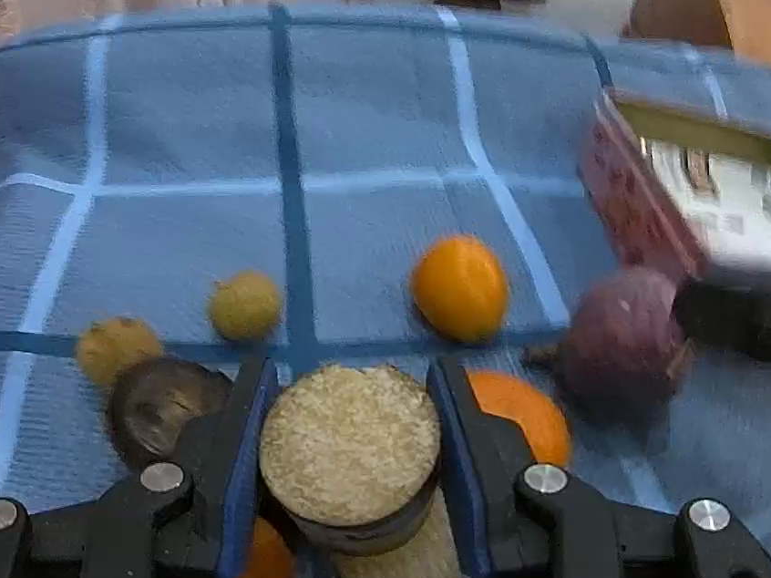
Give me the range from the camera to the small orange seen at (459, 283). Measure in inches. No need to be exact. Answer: Close to 8 inches.
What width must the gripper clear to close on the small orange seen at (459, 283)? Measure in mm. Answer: Probably around 39 millimetres.
